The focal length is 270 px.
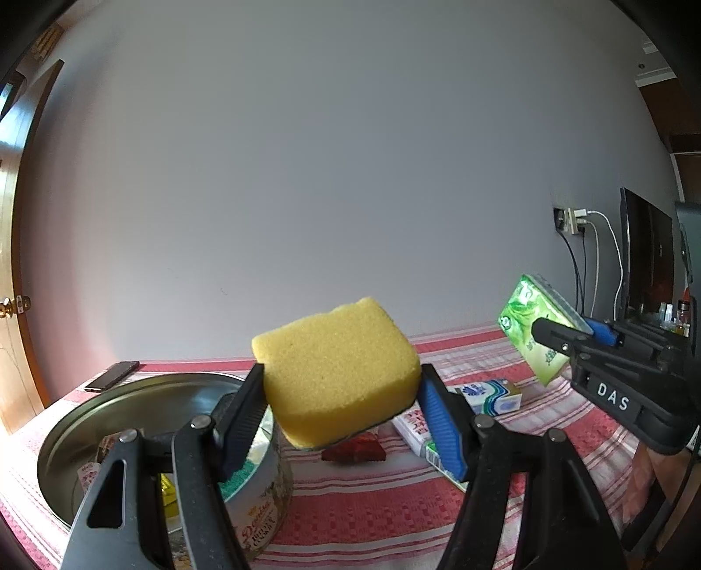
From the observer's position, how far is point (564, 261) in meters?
0.60

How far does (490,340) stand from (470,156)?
43.0cm

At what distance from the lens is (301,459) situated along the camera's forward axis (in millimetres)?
227

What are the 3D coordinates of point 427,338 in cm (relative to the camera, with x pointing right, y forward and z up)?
(17.6, 53.8, -8.1)

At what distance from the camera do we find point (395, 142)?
504 mm

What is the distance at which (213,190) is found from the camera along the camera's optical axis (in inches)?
18.83

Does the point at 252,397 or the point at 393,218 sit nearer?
the point at 252,397

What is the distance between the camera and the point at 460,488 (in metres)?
0.16

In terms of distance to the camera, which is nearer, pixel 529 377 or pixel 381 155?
pixel 529 377

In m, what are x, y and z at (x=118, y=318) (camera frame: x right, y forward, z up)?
(-0.555, 0.490, -0.047)

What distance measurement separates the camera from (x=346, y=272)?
537 millimetres

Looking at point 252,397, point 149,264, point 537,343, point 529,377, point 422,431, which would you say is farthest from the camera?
point 149,264

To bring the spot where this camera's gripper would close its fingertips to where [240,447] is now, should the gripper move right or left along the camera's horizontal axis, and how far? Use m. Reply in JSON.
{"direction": "left", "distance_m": 0.034}

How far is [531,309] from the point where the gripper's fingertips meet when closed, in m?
0.14

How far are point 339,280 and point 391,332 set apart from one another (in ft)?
1.39

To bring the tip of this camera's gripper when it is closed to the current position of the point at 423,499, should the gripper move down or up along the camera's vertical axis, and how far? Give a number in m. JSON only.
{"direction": "down", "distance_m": 0.122}

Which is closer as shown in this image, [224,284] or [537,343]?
[537,343]

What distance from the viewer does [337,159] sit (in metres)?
0.50

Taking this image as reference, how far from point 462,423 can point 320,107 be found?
614mm

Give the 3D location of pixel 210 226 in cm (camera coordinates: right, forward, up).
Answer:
(-27.5, 49.0, 15.1)

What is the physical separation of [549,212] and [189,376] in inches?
35.81

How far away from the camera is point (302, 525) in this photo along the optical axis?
5.75 inches

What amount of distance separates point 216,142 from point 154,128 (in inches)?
7.93

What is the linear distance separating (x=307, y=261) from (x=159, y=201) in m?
0.37

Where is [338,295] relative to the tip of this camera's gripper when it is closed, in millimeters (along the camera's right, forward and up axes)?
(-10, 411, 43)

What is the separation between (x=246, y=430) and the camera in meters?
0.08

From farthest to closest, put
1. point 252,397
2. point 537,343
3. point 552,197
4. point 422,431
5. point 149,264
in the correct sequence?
point 552,197, point 149,264, point 422,431, point 537,343, point 252,397
